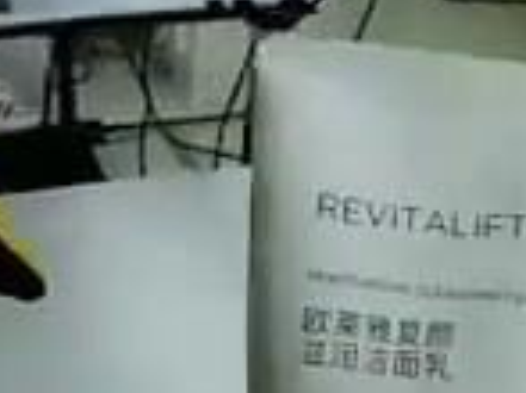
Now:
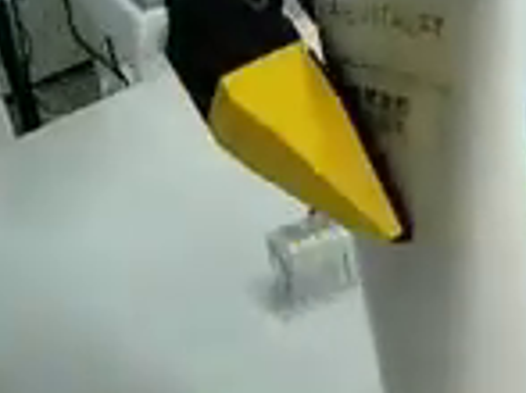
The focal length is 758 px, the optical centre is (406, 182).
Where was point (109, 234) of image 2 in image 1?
out of view
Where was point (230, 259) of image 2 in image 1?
out of view
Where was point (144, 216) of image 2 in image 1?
out of view
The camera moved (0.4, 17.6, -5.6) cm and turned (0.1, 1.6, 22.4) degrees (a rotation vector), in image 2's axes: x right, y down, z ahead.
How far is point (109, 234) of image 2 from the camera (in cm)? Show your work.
Match in image 1: out of view, so can't triangulate
Depth: about 41.2 cm
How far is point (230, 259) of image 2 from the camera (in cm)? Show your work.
Match in image 1: out of view, so can't triangulate
Depth: about 37.5 cm
